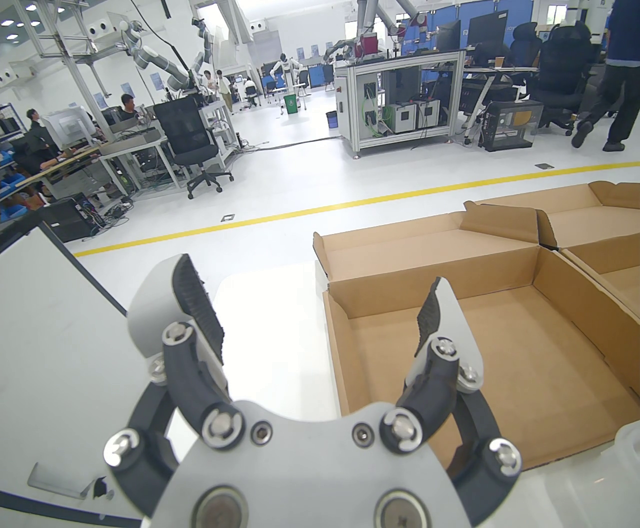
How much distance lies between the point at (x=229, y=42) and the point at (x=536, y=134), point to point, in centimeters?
Looks like 543.9 cm.
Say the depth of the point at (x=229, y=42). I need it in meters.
Approximately 4.406 m.
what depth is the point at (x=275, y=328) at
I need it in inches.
It's 15.4 in away.
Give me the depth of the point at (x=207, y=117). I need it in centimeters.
Looks like 294.9 cm.
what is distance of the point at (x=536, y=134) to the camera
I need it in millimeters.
Depth: 2705 mm.
